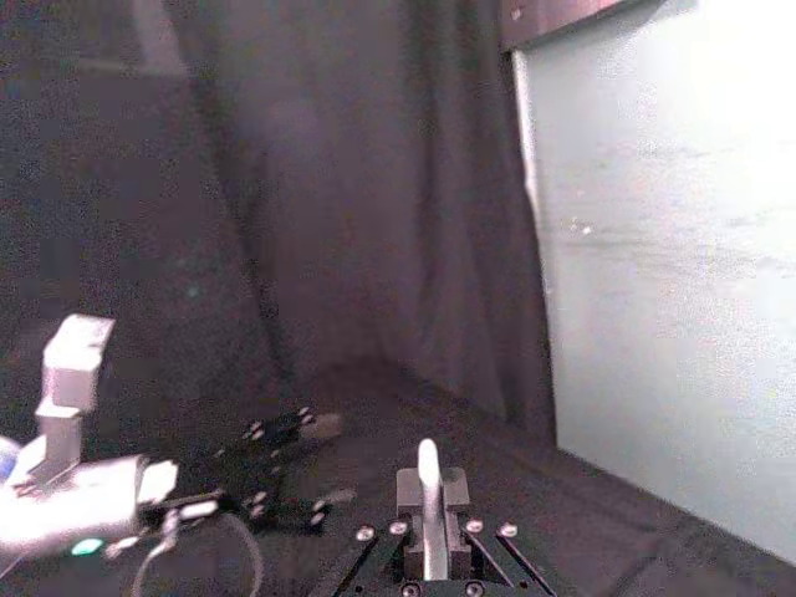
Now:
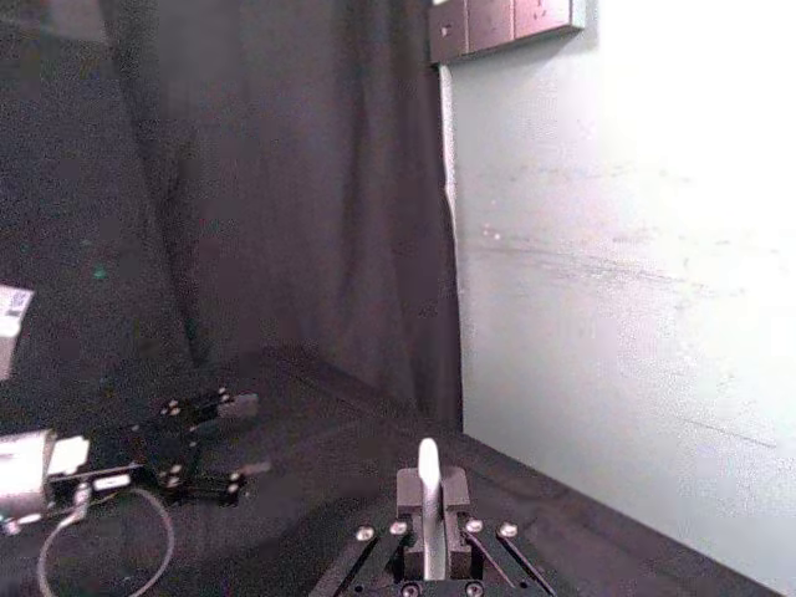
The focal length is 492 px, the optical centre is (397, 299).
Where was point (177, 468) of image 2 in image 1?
[261, 495]
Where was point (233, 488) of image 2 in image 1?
[316, 518]
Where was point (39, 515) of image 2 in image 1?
[135, 539]
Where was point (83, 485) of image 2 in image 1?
[173, 512]
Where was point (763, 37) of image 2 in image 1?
out of view
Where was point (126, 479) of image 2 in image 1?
[212, 506]
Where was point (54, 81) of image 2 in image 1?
[139, 113]
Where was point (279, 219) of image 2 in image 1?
[355, 227]
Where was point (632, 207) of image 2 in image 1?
[749, 185]
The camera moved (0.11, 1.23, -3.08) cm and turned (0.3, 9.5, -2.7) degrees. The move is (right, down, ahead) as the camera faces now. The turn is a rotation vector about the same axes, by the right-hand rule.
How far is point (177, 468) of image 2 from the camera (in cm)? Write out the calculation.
Match in image 1: (261, 495)
Lens distortion: small
Corrected for the turn = (261, 495) rotated by (-0.3, -9.5, 2.7) degrees = (158, 502)
Parallax in y = 502 - 468 = 34 px
Pixels from centre = 502 - 299 = 203 px
Depth = (focal length × move down - pixels from centre × move ahead) / parallax = (492 × 1.23 - 203 × (-3.08)) / 34 = (605.16 - (-625.24)) / 34 = 1230.4 / 34 = 36.2 cm
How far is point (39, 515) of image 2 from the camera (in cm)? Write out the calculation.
Match in image 1: (135, 539)
Lens distortion: small
Corrected for the turn = (135, 539) rotated by (-0.3, -9.5, 2.7) degrees = (5, 554)
Parallax in y = 554 - 515 = 39 px
Pixels from centre = 554 - 299 = 255 px
Depth = (focal length × move down - pixels from centre × move ahead) / parallax = (492 × 1.23 - 255 × (-3.08)) / 39 = (605.16 - (-785.4)) / 39 = 1390.56 / 39 = 35.7 cm
